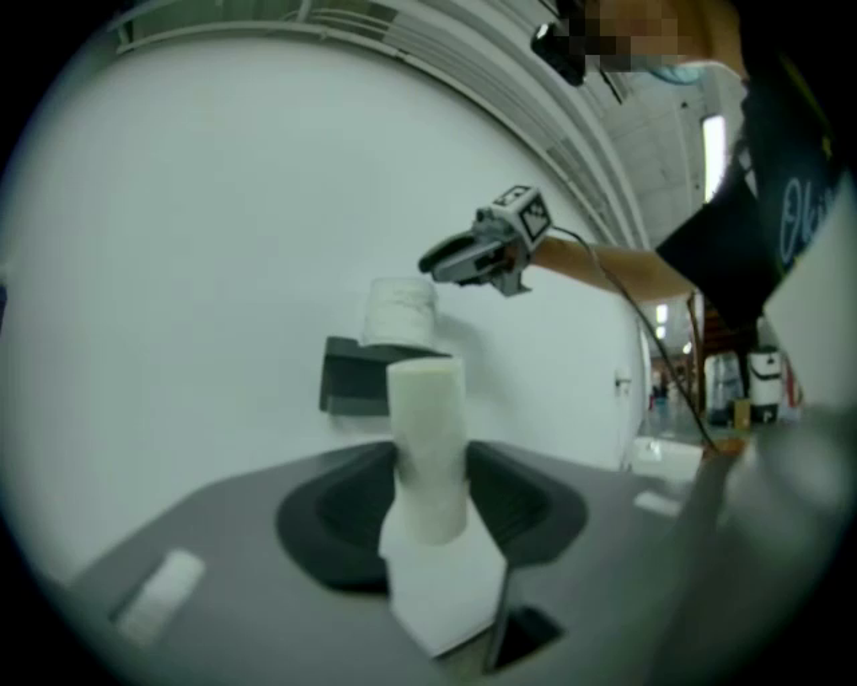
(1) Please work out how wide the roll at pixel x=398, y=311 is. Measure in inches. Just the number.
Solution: 3.7
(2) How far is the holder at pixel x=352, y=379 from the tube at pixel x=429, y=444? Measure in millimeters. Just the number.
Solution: 231
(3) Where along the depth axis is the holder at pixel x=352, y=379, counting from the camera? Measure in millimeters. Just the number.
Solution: 288
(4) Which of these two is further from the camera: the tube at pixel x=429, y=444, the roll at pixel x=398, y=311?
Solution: roll
